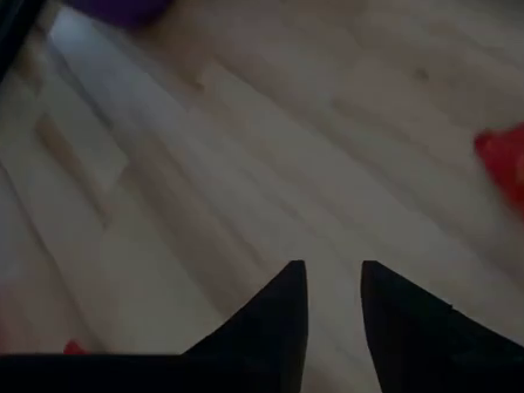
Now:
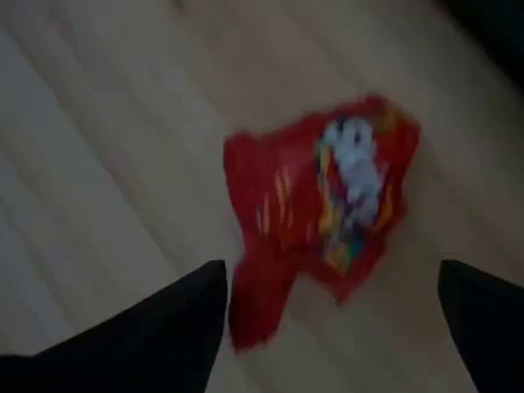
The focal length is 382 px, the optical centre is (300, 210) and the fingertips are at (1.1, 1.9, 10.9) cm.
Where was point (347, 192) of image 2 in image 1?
out of view
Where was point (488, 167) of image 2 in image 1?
out of view
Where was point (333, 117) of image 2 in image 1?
out of view
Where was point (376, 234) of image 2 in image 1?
out of view
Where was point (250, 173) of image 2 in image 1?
[501, 152]
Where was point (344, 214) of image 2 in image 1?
out of view
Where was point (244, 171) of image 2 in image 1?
[496, 152]
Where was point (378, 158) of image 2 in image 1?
out of view
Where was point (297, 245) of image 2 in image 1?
out of view
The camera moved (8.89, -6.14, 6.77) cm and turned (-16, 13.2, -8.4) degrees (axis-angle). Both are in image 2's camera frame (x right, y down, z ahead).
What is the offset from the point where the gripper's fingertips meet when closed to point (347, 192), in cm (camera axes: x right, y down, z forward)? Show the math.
In image 1: out of view, so can't triangulate
Depth by eye: about 11.9 cm
Right of the camera = (x - centre x) * depth / focal length = (347 - 300) * 11.9 / 382 = 1.5 cm
Down from the camera = (y - centre y) * depth / focal length = (192 - 210) * 11.9 / 382 = -0.6 cm
Offset = (right, down, depth) - fingertips = (1.5, -0.6, 11.9) - (1.1, 1.9, 10.9) = (0.4, -2.5, 1.0) cm
Between the fingers? no
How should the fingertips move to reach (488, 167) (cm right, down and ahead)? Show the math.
In image 1: out of view, so can't triangulate
Depth by eye: about 12.1 cm
Right of the camera = (x - centre x) * depth / focal length = (488 - 300) * 12.1 / 382 = 6.0 cm
Down from the camera = (y - centre y) * depth / focal length = (167 - 210) * 12.1 / 382 = -1.4 cm
Offset = (right, down, depth) - fingertips = (6.0, -1.4, 12.1) - (1.1, 1.9, 10.9) = (4.9, -3.3, 1.2) cm
Between the fingers? no
